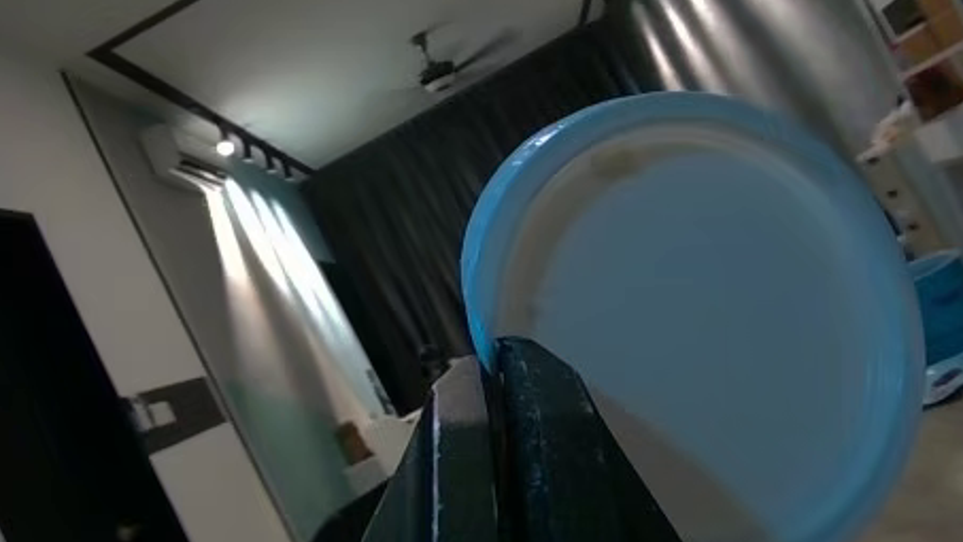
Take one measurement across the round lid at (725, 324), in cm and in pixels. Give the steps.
True size ≈ 7.1 cm
Edge pixels: (540, 133), (888, 492)
Apparent size = sqrt((888 - 540)^2 + (492 - 133)^2) = 500 px
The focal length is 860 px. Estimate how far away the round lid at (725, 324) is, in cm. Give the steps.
Distance from the camera = focal length * true size / apparent size = 860 * 7.1 / 500 = 12.2 cm
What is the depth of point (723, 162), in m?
0.134
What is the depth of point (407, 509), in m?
0.078
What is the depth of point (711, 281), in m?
0.130
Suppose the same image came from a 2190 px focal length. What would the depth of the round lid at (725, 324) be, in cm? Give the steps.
Distance from the camera = focal length * true size / apparent size = 2190 * 7.1 / 500 = 31.1 cm
